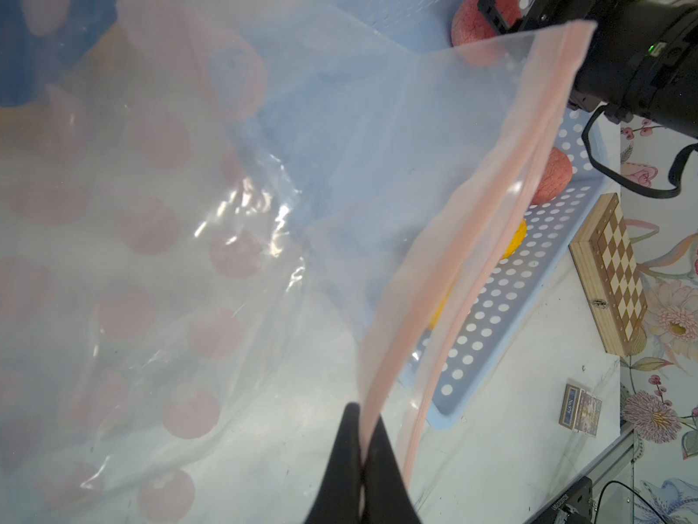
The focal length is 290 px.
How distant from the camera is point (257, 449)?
0.225 metres

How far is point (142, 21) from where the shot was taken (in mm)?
182

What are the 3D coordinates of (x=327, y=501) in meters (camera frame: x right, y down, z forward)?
(-0.004, 0.046, 0.061)

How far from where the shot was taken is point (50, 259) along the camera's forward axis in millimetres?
168

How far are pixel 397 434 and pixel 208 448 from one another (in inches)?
6.51

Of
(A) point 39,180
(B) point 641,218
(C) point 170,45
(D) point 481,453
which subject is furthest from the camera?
(B) point 641,218

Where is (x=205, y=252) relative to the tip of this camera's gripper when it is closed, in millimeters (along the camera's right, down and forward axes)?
(-101, -55, 107)

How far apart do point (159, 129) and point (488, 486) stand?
0.480 meters

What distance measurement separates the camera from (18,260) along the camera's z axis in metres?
0.162

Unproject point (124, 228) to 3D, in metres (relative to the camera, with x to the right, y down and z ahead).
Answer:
(-0.134, -0.019, 0.182)

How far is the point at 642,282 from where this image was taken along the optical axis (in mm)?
561

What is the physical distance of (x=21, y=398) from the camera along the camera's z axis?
16.5cm

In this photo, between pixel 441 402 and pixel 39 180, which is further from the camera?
pixel 441 402

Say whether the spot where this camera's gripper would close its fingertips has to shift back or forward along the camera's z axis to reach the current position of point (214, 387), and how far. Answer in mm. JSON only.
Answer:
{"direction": "forward", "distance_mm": 113}

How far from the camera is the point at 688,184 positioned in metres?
0.497

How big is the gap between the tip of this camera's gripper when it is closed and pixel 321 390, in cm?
16.1

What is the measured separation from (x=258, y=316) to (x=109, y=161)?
127 millimetres

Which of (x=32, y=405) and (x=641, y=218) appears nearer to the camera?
(x=32, y=405)

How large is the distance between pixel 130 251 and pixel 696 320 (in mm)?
828

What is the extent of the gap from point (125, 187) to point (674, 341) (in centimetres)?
84.3

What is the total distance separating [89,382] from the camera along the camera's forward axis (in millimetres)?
178

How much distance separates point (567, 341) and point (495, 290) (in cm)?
27.9

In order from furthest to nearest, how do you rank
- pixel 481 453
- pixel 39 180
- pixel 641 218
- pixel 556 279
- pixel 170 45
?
pixel 641 218
pixel 556 279
pixel 481 453
pixel 170 45
pixel 39 180

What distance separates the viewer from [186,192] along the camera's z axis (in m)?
0.196

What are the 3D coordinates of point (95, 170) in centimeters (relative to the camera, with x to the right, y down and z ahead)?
(-14.6, -5.0, 17.5)

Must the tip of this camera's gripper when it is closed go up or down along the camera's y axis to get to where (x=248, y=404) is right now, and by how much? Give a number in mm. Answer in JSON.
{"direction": "down", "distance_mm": 49}

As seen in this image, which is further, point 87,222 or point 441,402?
point 441,402
